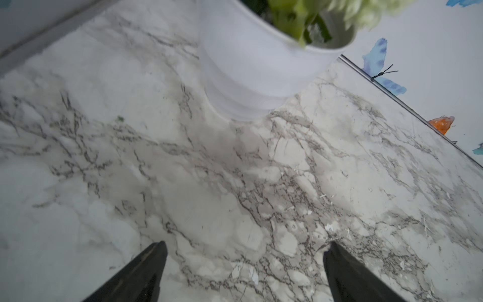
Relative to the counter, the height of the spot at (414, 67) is 41 millimetres.
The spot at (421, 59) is 55 millimetres above the counter.
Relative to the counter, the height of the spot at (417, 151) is 0 millimetres.
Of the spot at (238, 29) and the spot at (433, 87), the spot at (238, 29) is higher.
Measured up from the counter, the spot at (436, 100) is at 23 millimetres.
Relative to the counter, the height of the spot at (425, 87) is 28 millimetres.
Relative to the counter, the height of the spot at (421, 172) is 0 millimetres.
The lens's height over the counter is 164 millimetres.
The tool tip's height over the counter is 63 millimetres.
